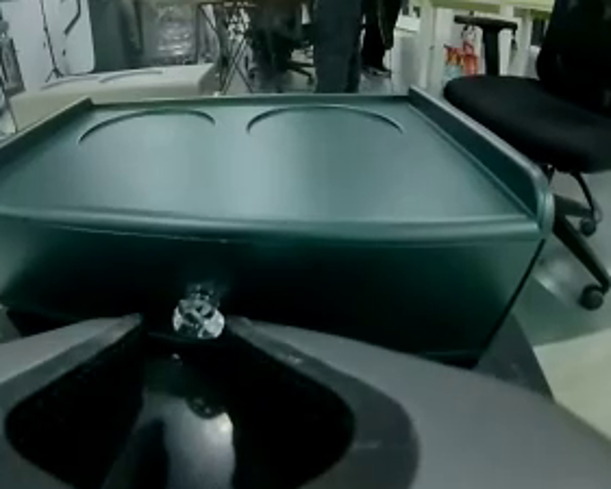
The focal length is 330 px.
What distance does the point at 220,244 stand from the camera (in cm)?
10.7

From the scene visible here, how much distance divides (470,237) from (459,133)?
77 millimetres

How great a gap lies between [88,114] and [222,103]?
100 mm

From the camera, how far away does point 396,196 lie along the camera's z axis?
12.7 cm

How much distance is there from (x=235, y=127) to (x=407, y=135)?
91mm

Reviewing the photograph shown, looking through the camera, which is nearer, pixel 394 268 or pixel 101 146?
pixel 394 268

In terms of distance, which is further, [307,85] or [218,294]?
[307,85]

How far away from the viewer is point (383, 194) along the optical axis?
12.8 cm

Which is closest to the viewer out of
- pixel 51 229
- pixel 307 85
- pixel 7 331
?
pixel 51 229

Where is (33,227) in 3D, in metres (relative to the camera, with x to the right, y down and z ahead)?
(-0.104, -0.002, 0.100)

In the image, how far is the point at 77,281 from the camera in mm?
118

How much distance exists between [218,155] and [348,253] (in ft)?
0.250

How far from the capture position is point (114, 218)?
10.3cm

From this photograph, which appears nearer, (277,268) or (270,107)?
(277,268)

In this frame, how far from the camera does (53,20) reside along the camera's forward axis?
5.848 feet

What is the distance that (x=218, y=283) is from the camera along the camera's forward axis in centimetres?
12.4

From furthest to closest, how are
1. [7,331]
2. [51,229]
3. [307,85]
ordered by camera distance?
[307,85] → [7,331] → [51,229]

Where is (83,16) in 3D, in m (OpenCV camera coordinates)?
(-1.784, -1.930, 1.896)

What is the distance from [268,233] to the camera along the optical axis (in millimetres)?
107

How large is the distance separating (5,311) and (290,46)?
8.934ft

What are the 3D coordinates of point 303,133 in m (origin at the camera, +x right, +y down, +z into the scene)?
(0.001, -0.056, 0.167)

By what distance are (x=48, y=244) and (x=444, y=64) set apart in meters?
2.603

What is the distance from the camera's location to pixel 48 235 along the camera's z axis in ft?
0.338
